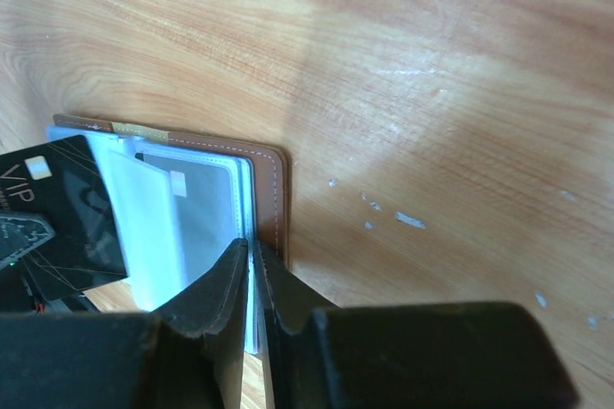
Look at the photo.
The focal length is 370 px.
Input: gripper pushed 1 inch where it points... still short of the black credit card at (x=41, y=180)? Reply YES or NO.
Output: YES
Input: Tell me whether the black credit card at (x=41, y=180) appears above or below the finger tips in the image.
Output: above
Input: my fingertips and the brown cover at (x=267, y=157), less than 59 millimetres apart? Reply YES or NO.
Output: YES
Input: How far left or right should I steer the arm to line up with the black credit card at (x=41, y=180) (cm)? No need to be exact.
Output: 11 centimetres left
